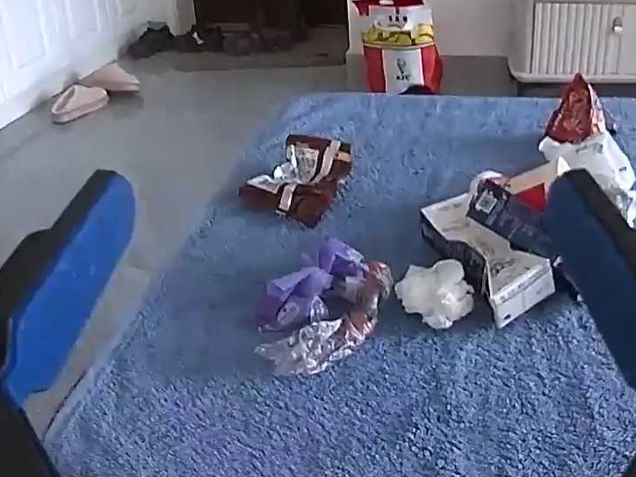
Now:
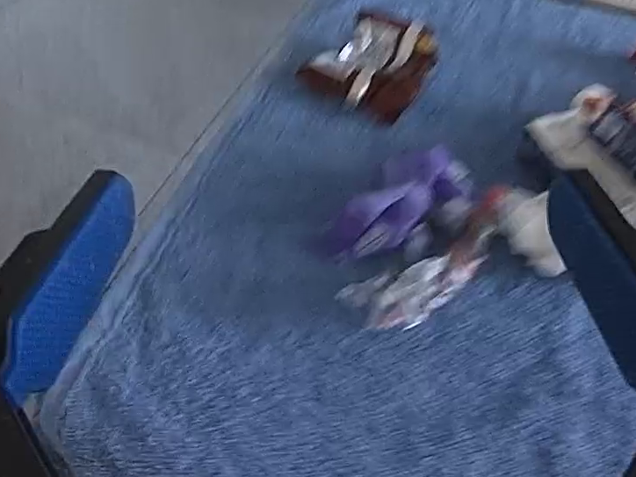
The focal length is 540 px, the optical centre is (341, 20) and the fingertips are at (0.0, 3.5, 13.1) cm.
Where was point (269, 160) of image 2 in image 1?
[215, 262]
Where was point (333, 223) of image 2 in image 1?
[257, 302]
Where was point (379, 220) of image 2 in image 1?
[291, 296]
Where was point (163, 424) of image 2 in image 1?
[131, 449]
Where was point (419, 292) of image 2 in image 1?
[320, 346]
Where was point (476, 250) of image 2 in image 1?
[369, 313]
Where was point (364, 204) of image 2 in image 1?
[277, 285]
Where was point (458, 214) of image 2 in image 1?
[353, 287]
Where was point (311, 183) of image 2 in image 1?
[248, 277]
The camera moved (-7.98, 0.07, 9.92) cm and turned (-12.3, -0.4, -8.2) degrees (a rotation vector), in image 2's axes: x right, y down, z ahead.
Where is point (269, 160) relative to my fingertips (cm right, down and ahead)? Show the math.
Same point in image 1: (215, 262)
Lens distortion: too large to triangulate
Depth by eye ≈ 37.1 cm
Right of the camera ≈ -5.1 cm
Down from the camera ≈ 9.9 cm
Offset = (right, down, depth) - fingertips = (-5.1, 9.9, 37.1) - (0.0, 3.5, 13.1) = (-5.1, 6.4, 24.0) cm
If I closed now, would that point be between the fingertips? no
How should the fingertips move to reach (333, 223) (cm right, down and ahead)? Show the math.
Same point in image 1: (257, 302)
Lens distortion: too large to triangulate
Depth by eye ≈ 30.6 cm
Right of the camera ≈ -0.5 cm
Down from the camera ≈ 12.1 cm
Offset = (right, down, depth) - fingertips = (-0.5, 12.1, 30.6) - (0.0, 3.5, 13.1) = (-0.5, 8.6, 17.5) cm
If I closed now, would that point be between the fingertips? no
